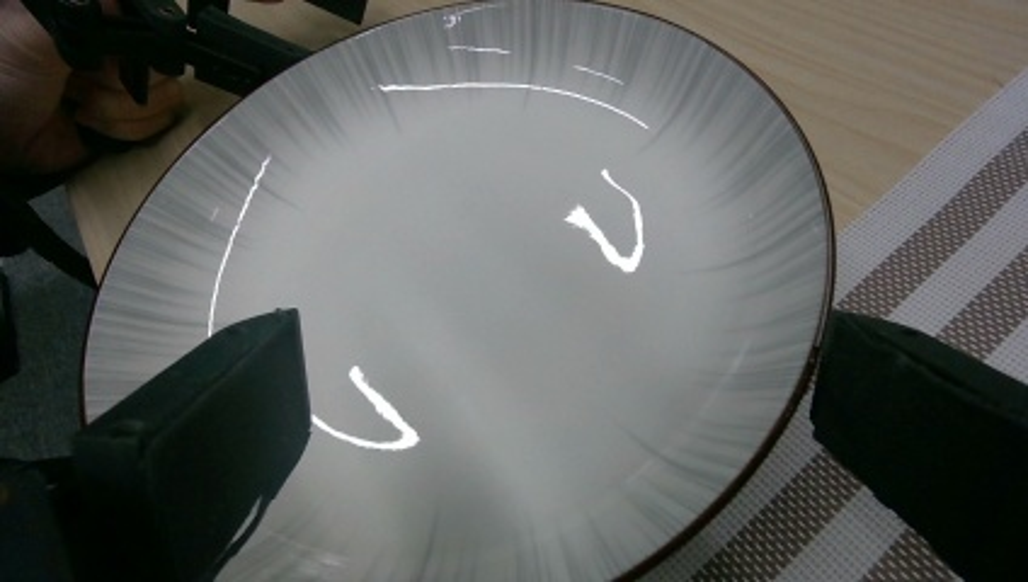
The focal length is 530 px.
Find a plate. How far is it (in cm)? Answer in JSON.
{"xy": [512, 187], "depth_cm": 18.2}
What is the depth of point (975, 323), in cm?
14.2
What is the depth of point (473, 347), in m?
0.159
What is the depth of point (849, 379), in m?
0.079
